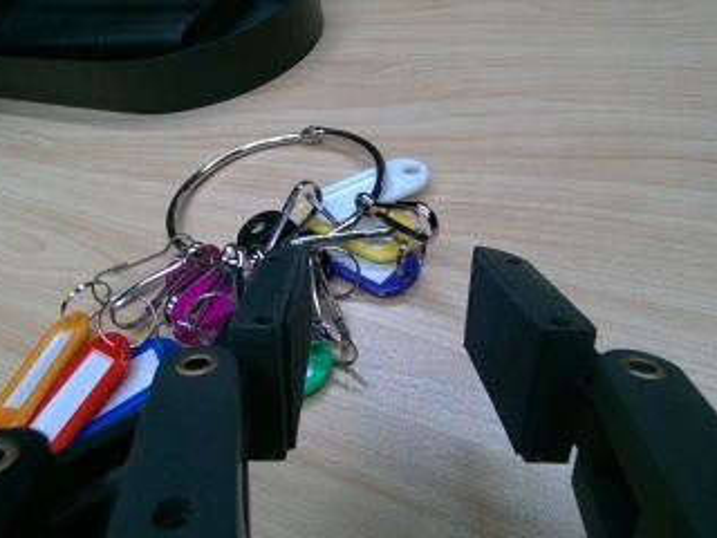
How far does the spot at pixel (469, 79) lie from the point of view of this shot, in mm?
234 mm
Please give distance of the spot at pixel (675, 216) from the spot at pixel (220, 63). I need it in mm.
209 mm
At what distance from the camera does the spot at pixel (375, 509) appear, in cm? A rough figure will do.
12 cm
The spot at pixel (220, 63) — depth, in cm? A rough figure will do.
24 cm
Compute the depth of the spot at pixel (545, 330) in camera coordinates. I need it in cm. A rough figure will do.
7 cm
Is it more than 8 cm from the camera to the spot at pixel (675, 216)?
yes
